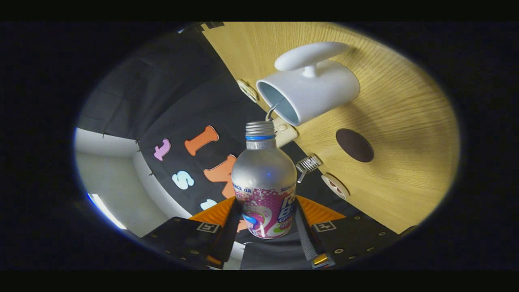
The breadth of the bottle is about six centimetres.
